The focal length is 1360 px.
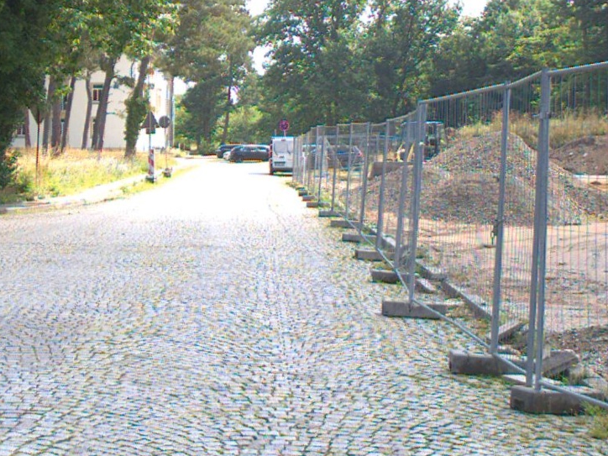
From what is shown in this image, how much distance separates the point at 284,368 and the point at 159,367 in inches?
33.9

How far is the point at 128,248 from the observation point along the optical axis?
64.4 feet

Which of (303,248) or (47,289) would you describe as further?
(303,248)

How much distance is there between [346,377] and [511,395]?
108 cm

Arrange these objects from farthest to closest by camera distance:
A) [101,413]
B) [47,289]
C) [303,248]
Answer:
1. [303,248]
2. [47,289]
3. [101,413]

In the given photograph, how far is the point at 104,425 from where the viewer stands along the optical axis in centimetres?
740

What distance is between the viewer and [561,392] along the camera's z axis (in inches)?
337

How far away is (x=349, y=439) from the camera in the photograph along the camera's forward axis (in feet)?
23.6

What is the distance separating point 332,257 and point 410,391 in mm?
10654

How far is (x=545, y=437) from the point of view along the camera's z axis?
7529 millimetres

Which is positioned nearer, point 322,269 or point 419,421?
point 419,421

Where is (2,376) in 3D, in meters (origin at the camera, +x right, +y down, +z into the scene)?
(-1.96, 0.93, 8.76)

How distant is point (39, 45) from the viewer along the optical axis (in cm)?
3495

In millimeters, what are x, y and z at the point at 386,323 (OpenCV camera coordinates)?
(715, 795, 12058)

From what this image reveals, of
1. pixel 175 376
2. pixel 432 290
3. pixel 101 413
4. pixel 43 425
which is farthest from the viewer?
pixel 432 290

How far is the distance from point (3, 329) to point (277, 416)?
4080 mm

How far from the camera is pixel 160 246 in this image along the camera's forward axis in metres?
20.4

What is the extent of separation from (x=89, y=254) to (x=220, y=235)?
4.58 m

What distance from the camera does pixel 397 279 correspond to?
16.5 metres

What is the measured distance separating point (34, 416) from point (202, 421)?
94 centimetres

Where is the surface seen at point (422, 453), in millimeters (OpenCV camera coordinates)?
(585, 1070, 6966)

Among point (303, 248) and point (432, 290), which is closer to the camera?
point (432, 290)

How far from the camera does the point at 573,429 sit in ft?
25.5
